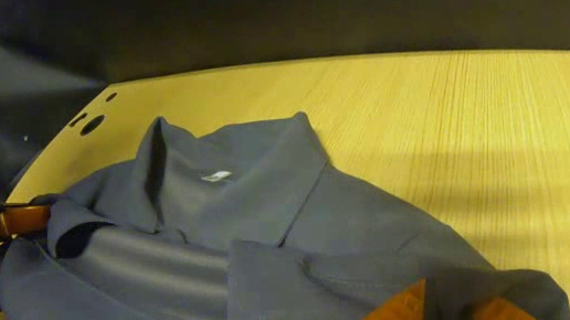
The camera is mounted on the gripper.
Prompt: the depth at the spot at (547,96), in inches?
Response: Approximately 8 in

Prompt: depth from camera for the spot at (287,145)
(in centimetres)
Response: Approximately 25 cm

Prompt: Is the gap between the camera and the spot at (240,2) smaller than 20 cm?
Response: No

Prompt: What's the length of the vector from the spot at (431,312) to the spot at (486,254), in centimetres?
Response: Approximately 7 cm

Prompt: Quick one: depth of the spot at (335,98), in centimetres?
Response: Approximately 30 cm

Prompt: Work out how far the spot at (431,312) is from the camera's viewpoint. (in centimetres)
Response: Approximately 11 cm

